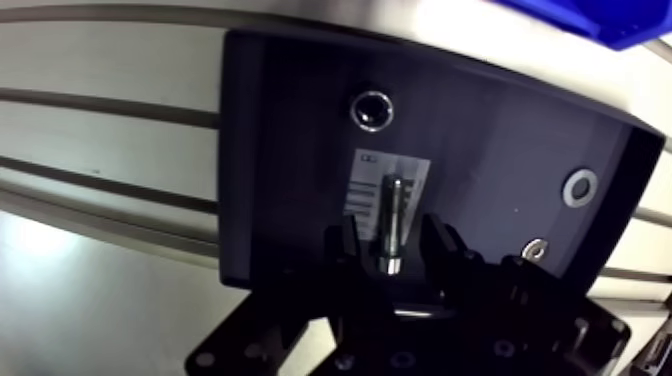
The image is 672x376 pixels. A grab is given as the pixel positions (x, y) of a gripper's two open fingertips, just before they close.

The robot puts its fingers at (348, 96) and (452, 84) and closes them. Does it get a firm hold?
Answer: No

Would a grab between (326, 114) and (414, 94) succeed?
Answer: Yes

